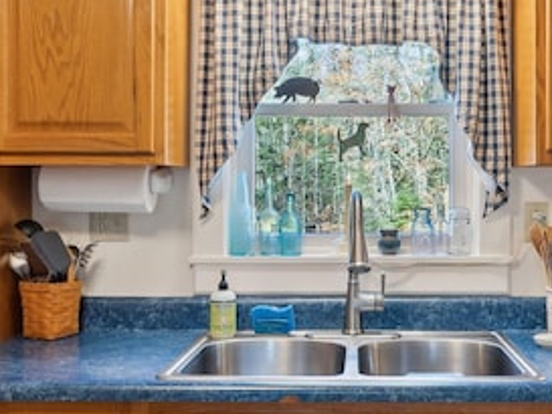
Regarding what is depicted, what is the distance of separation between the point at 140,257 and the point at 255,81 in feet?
2.12

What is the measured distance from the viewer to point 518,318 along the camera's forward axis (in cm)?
219

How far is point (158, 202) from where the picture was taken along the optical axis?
235 cm

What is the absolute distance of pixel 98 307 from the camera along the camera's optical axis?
2.33m

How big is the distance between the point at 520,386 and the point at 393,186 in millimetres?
913

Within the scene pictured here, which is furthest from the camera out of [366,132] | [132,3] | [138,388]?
[366,132]

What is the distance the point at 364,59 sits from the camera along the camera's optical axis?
2.33 meters

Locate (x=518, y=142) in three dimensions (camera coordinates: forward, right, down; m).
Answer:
(2.12, 0.71, -0.19)

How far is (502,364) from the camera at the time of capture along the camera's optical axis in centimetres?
195

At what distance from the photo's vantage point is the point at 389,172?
235 centimetres

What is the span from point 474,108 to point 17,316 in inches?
57.9

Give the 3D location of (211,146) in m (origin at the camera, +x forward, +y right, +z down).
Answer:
(2.25, -0.19, -0.18)

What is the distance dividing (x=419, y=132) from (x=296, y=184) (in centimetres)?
43

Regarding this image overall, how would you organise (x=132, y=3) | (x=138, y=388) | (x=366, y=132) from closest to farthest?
(x=138, y=388)
(x=132, y=3)
(x=366, y=132)

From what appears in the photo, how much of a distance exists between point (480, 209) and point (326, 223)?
1.59ft

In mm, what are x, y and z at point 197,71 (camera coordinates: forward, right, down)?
(2300, -234, -411)

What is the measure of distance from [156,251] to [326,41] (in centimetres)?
82

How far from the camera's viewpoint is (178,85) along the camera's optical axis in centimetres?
217

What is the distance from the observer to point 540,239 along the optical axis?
79.5 inches

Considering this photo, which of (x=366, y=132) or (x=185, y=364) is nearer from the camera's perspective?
(x=185, y=364)

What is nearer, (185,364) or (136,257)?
(185,364)

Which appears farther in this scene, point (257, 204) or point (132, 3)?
point (257, 204)

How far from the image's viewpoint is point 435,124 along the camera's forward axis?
2333 mm
